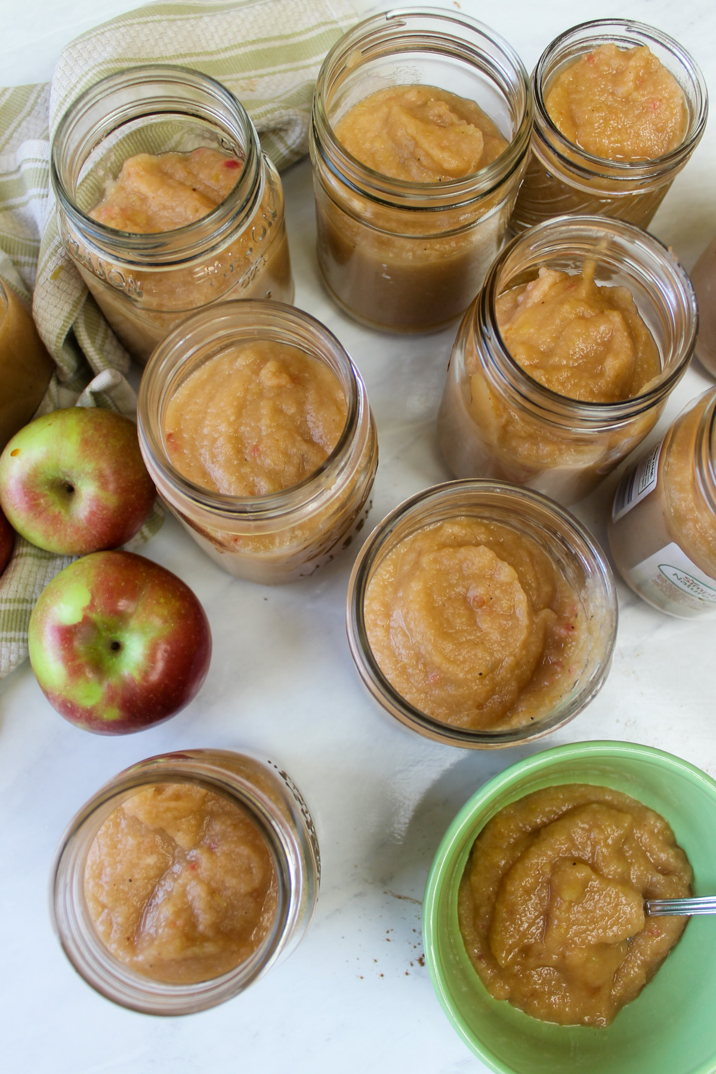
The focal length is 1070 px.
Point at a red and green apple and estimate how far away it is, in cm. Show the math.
Pixel: (118, 642)
Opposite edges: (43, 593), (196, 692)
Apparent size = √((196 - 43)² + (692 - 593)²) = 182 px
Actual size ≈ 6.6 cm
Depth = focal length · actual size / apparent size = 1070 · 6.6 / 182 = 38.8 cm
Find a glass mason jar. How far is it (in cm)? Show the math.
Pixel: (400, 217)
Opposite edges: (394, 330), (436, 11)
Apparent size = √((436 - 394)² + (330 - 11)²) = 322 px
Actual size ≈ 11.8 cm
Depth = focal length · actual size / apparent size = 1070 · 11.8 / 322 = 39.2 cm
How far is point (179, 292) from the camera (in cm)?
37.6
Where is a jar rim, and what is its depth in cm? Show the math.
Pixel: (515, 502)
Opposite edges: (416, 731), (534, 491)
Apparent size = √((534 - 416)² + (731 - 491)²) = 267 px
Actual size ≈ 8.9 cm
Depth = focal length · actual size / apparent size = 1070 · 8.9 / 267 = 35.7 cm
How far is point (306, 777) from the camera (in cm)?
41.5
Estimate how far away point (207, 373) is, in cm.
38.1
